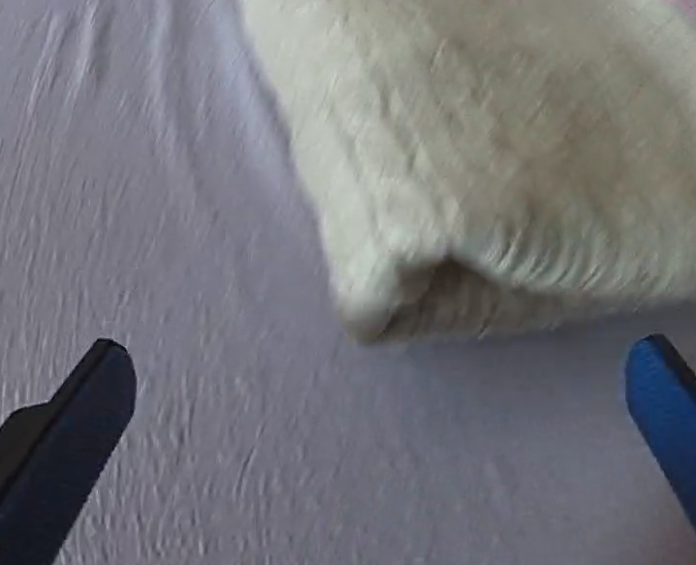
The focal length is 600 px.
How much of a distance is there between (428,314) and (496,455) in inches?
1.76

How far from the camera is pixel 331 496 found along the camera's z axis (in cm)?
13.6

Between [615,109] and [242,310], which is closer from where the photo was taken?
[242,310]

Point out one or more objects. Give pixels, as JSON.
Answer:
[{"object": "cream cable-knit sweater", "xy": [510, 120]}]

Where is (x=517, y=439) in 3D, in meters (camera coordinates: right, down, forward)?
(0.046, 0.044, 0.157)

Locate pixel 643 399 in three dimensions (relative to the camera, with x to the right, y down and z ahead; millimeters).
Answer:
(53, 23, 98)

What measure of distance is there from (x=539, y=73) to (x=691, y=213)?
6.9 centimetres

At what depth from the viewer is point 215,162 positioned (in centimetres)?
18.5

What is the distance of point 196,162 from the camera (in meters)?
0.183

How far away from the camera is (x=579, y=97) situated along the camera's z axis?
0.174 m

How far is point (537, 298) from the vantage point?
0.497 ft

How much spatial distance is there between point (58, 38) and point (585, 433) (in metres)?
0.230

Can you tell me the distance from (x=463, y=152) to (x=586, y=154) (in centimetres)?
4.7

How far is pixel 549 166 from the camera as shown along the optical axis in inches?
5.81

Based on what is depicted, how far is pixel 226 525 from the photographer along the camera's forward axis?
126mm

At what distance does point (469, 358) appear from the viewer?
16.9 centimetres

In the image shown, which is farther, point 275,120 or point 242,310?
point 275,120

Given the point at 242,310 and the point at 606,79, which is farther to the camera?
the point at 606,79
